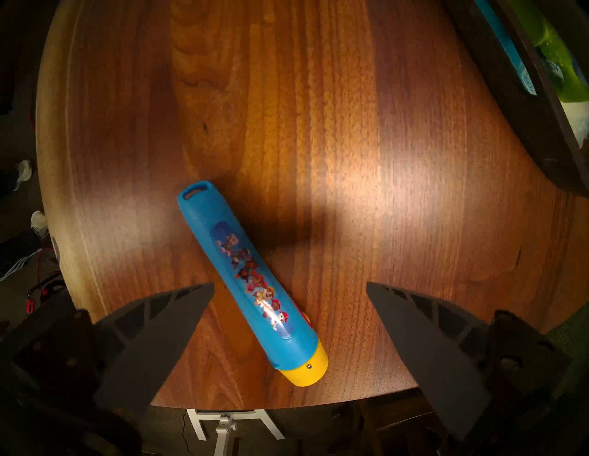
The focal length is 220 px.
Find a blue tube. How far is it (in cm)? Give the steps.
Pixel: (252, 283)
Opposite edges: (233, 296), (271, 272)
Size in the image = sqrt((271 - 233)**2 + (296 - 272)**2) = 45 px
Real size ~ 2.7 cm
Distance from the camera = focal length * real size / size in the image = 220 * 2.7 / 45 = 13.2 cm
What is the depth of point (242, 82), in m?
0.128
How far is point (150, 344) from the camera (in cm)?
6.6
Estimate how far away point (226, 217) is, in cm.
13.0
